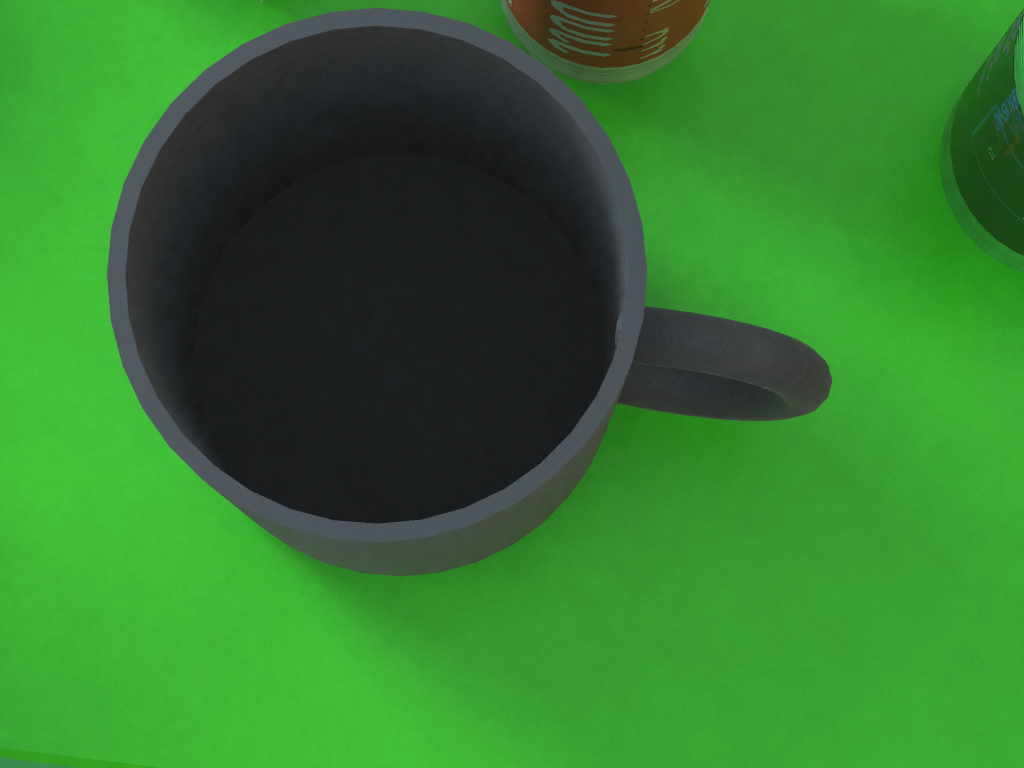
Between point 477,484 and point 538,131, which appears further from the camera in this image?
point 477,484

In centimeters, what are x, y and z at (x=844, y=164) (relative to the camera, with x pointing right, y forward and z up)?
(6.8, 59.8, 4.5)

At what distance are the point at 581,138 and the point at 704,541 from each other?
127mm

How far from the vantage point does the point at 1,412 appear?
1.942ft

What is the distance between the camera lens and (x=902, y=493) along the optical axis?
23.26 inches

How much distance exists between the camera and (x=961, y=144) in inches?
22.45

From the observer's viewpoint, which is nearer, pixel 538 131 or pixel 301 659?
pixel 538 131

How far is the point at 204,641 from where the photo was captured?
0.587 m

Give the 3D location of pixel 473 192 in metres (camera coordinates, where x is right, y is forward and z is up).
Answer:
(-0.008, 0.593, 0.039)

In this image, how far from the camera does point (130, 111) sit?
1.965 ft

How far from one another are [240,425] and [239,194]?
50mm

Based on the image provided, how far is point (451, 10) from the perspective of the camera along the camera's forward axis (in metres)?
0.602

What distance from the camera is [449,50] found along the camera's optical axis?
495mm

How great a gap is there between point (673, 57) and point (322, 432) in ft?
0.343

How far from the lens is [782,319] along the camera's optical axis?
1.951 ft

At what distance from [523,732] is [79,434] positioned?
4.23 inches

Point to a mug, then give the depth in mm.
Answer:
(404, 293), 591 mm
